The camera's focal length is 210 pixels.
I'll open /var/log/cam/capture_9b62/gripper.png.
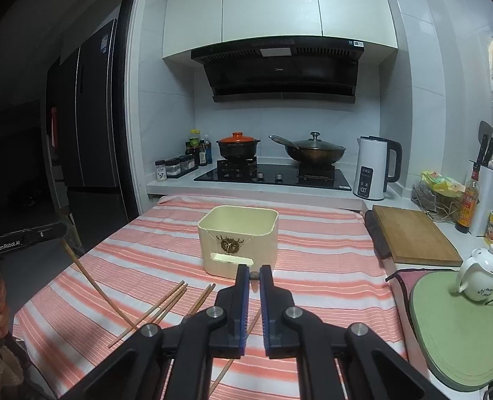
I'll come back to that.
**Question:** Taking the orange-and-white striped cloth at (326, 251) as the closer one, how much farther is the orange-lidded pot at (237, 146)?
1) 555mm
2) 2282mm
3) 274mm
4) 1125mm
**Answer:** 1) 555mm

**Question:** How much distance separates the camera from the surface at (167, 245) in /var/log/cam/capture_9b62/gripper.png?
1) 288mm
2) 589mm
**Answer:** 2) 589mm

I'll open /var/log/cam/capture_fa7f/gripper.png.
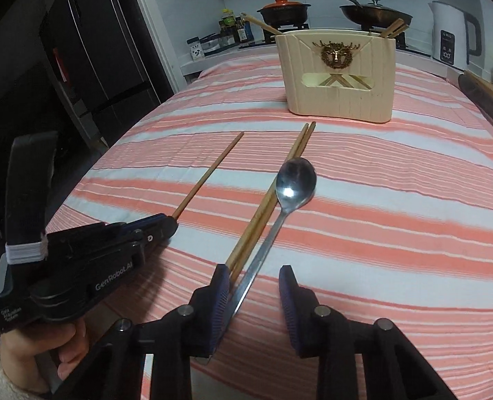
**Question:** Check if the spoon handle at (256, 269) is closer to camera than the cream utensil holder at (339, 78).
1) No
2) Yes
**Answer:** 2) Yes

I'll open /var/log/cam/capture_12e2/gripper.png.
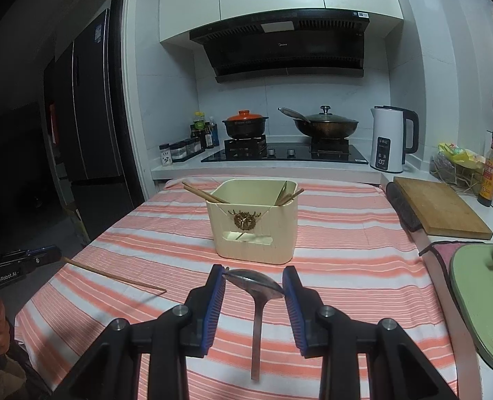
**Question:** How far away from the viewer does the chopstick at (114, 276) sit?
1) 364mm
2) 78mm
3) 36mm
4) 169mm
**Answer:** 1) 364mm

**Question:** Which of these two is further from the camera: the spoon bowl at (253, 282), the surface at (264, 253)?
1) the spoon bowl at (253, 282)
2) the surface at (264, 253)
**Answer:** 2) the surface at (264, 253)

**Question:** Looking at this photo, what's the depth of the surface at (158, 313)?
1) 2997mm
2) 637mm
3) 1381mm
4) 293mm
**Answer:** 4) 293mm

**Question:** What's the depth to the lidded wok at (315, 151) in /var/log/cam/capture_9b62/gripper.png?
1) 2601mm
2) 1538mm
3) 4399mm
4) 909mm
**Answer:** 4) 909mm

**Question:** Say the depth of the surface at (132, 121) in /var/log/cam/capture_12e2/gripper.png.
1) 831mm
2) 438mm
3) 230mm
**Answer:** 1) 831mm

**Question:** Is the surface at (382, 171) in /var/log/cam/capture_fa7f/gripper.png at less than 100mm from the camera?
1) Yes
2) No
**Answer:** 2) No

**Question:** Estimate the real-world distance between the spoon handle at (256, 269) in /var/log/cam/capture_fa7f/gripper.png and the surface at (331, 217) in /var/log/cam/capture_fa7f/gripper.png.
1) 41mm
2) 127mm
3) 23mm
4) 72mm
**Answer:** 4) 72mm

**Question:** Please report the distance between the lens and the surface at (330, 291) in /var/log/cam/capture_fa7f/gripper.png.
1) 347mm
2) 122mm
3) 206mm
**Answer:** 2) 122mm

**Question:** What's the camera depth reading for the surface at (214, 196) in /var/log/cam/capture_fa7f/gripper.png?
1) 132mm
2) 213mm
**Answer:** 2) 213mm

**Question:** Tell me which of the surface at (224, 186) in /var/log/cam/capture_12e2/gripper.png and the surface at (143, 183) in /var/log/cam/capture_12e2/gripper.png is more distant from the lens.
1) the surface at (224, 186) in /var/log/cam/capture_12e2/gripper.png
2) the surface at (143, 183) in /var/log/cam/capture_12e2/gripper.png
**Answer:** 2) the surface at (143, 183) in /var/log/cam/capture_12e2/gripper.png

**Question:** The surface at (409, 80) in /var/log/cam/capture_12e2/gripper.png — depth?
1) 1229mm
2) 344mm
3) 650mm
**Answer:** 3) 650mm

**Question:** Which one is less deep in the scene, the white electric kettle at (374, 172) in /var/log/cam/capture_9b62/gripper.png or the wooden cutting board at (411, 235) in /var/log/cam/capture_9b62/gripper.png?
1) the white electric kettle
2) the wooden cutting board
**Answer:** 2) the wooden cutting board

